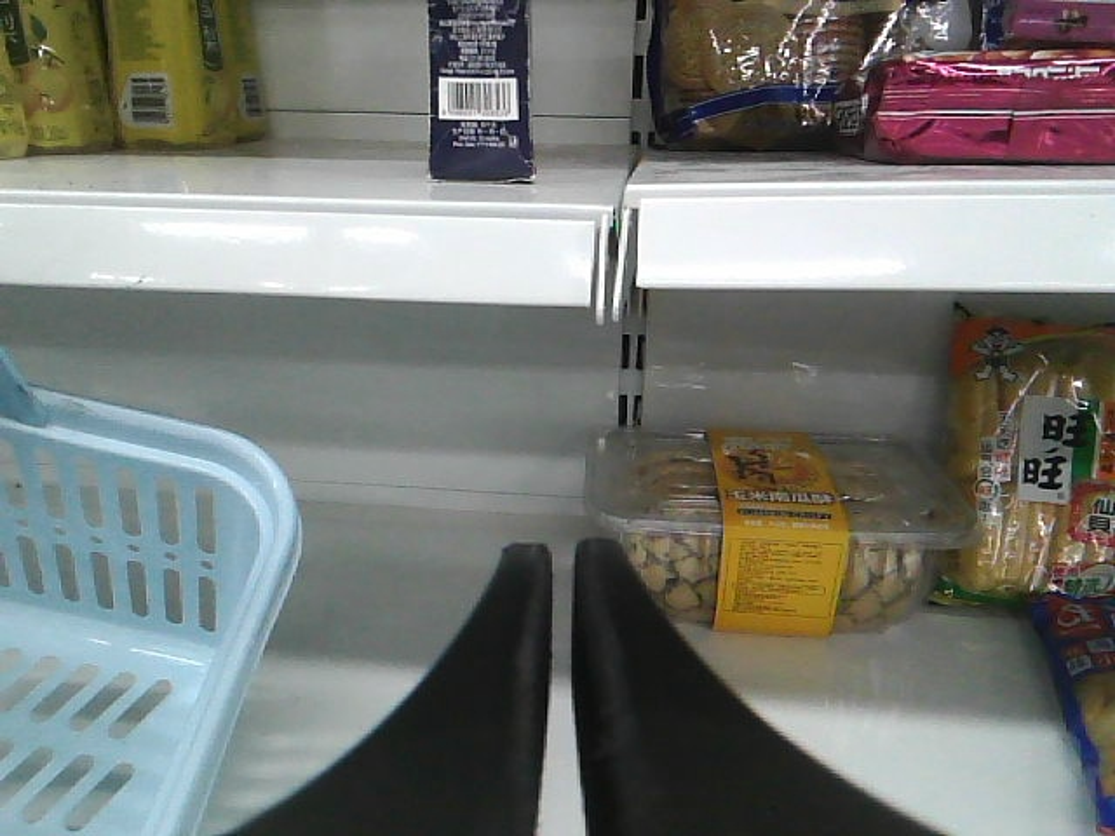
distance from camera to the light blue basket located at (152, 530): 0.385 m
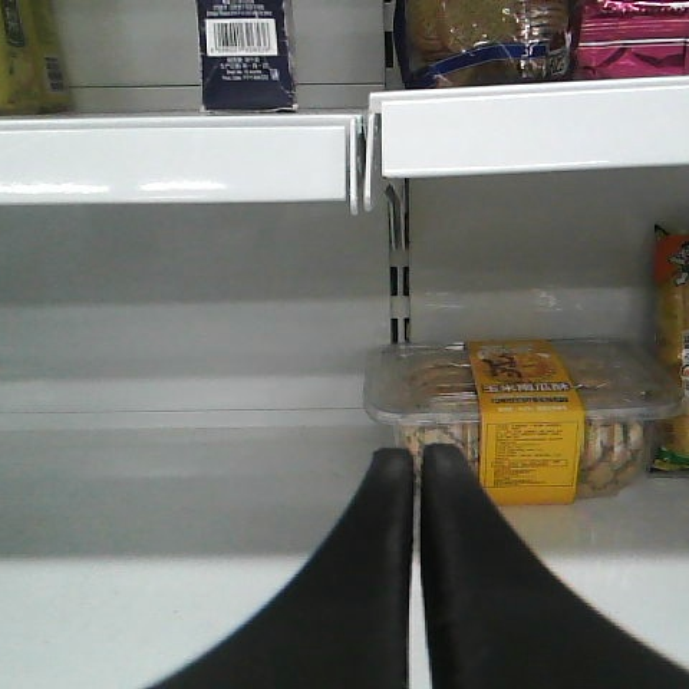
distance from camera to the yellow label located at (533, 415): 0.504 m
